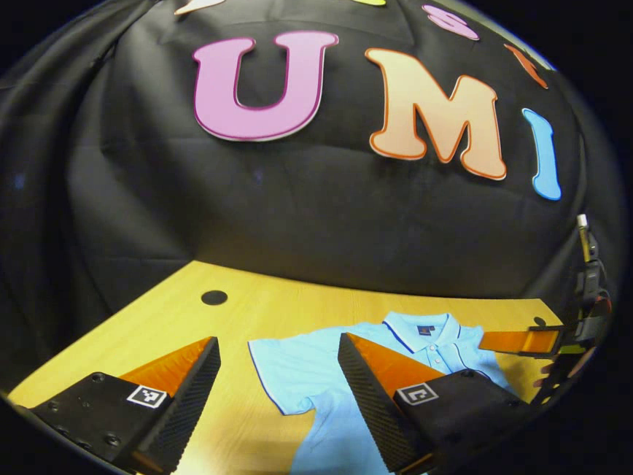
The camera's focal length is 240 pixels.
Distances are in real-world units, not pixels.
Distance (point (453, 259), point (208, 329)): 507 millimetres
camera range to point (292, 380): 250 millimetres
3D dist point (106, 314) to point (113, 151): 604 millimetres
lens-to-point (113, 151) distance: 374 millimetres
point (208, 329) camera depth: 316 millimetres
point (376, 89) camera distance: 346 millimetres
